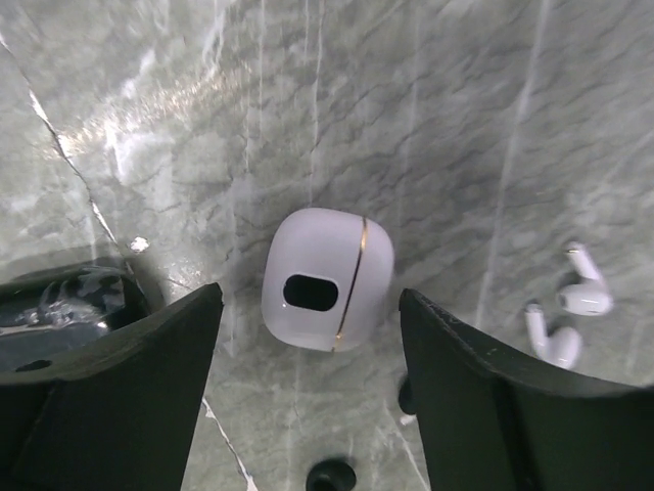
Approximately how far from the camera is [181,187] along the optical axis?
14.7 centimetres

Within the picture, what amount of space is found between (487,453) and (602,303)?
0.401 ft

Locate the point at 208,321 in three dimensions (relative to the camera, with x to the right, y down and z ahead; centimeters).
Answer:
(-4.0, 2.5, 13.8)

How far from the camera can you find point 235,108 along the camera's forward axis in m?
0.14

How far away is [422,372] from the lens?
0.370ft

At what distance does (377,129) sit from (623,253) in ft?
0.38

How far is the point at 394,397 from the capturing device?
7.28 inches

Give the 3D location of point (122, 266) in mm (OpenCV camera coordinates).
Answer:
(-80, 7, 156)

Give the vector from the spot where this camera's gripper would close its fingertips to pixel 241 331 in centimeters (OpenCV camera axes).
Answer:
(-3.0, 1.8, 2.0)

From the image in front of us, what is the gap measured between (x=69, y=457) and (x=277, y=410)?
0.422 feet

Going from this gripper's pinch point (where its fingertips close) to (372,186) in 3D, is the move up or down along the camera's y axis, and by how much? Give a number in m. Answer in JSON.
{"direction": "up", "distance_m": 0.041}

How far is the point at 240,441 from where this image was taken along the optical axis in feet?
0.62

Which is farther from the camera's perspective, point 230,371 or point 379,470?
point 379,470

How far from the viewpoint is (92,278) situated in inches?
5.50

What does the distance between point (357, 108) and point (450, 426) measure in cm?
10.4

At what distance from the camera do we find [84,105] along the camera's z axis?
13.6 cm

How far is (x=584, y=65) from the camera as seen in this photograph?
5.49 inches

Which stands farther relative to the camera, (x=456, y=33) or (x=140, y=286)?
(x=140, y=286)

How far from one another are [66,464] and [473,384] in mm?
72

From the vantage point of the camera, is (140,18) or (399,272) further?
(399,272)

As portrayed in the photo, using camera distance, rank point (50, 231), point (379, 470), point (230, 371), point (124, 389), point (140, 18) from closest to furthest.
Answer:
point (124, 389) < point (140, 18) < point (50, 231) < point (230, 371) < point (379, 470)

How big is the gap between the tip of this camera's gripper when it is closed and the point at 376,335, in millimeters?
42

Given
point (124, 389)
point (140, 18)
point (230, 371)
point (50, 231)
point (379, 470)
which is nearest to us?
point (124, 389)

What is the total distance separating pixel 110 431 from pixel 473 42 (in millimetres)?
151

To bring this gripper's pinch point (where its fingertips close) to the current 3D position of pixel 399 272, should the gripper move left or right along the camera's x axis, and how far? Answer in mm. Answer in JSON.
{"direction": "right", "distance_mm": 36}

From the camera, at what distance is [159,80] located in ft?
0.44

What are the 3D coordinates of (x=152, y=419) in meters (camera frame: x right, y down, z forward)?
(-0.040, 0.040, 0.092)
